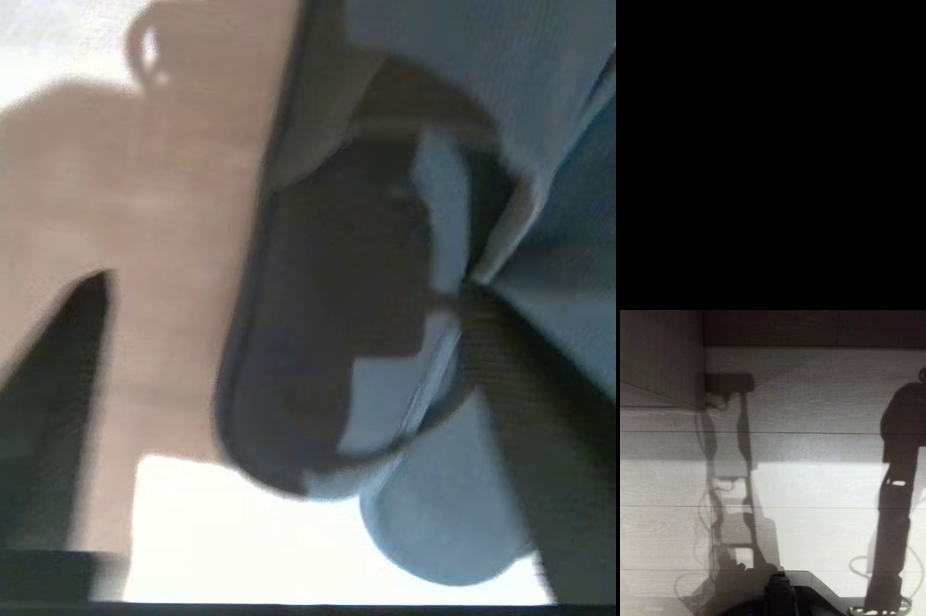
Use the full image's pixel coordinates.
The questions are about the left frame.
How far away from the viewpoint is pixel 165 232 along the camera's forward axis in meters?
0.218

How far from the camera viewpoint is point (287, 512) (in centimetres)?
25.4

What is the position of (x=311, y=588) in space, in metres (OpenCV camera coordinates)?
(0.001, 0.135, 0.264)

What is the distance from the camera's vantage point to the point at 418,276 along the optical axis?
0.218 metres

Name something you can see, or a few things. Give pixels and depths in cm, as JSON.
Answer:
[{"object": "slippers", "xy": [346, 341], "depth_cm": 21.9}]

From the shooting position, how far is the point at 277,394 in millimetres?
221

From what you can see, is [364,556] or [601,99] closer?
[601,99]

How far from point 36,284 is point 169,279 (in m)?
0.054

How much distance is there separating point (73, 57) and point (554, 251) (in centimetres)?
19.3

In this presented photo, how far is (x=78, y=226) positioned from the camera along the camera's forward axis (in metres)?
0.212

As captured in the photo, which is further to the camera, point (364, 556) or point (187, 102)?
point (364, 556)

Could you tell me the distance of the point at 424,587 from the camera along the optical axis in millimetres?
271

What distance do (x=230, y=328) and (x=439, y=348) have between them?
84 mm

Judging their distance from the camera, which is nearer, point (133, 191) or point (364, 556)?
point (133, 191)

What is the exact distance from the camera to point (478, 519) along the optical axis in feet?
0.768

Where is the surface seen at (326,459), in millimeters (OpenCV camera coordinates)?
(6, 61, 224)

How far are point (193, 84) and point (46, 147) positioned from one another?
6.2cm

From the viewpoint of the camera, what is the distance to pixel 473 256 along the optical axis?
0.731 feet
